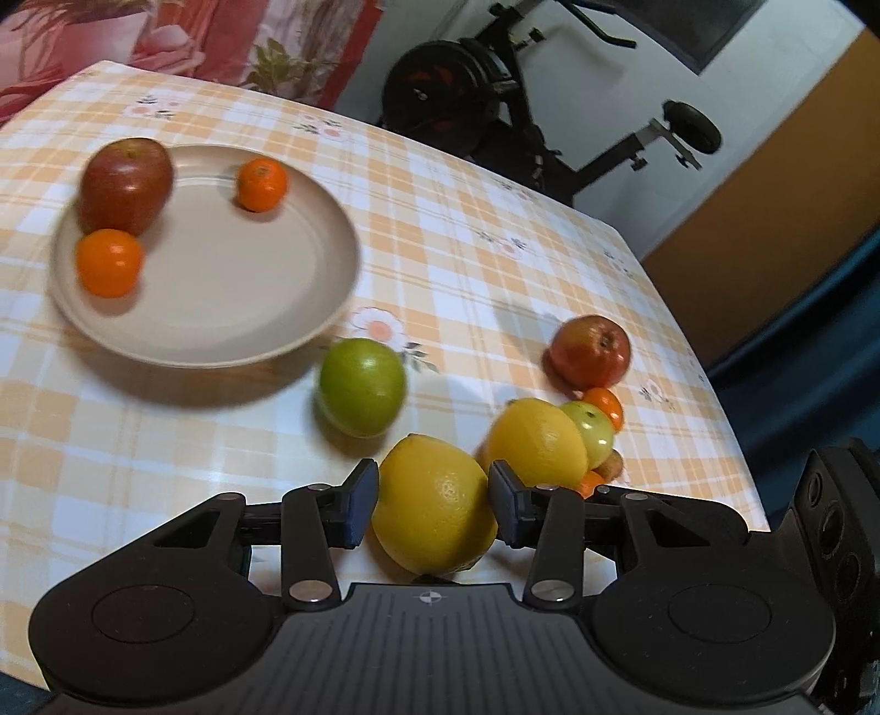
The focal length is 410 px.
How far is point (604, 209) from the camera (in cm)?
135.8
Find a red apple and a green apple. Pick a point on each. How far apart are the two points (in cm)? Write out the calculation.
Red apple: pixel (591, 351), depth ≈ 28.7 cm
Green apple: pixel (597, 430), depth ≈ 24.6 cm
Gap in the image plane ≈ 5.4 cm
Depth gap = 28.7 − 24.6 = 4.1 cm
Straight-line distance = √(gap in the image plane² + depth gap²) = √(5.4² + 4.1²) = 6.8 cm
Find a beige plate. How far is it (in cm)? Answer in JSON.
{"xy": [234, 286], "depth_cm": 21.9}
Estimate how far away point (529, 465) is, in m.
0.21
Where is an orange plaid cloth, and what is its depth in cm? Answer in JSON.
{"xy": [474, 267], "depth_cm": 35.5}
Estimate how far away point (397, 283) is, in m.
0.29
